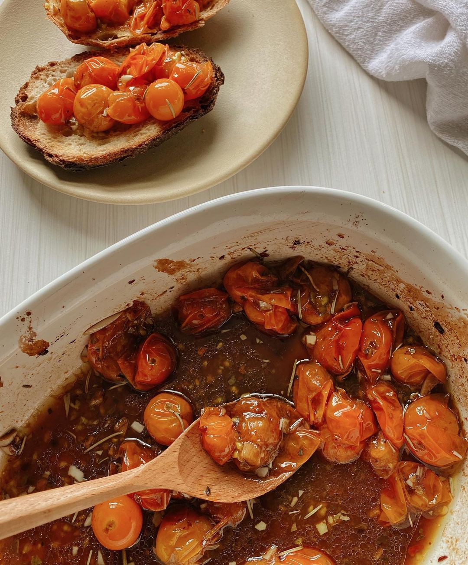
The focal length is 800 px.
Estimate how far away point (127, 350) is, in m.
0.338
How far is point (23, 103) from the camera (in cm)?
34.8
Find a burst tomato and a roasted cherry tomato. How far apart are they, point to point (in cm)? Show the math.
Burst tomato: at (380, 342), depth ≈ 33.8 cm
Roasted cherry tomato: at (119, 343), depth ≈ 33.3 cm
Difference in the image plane ≈ 11.0 cm
Depth difference = 33.8 - 33.3 = 0.5 cm
Distance = √(difference in the image plane² + depth difference²) = √(11.0² + 0.5²) = 11.0 cm
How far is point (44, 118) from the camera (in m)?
0.346
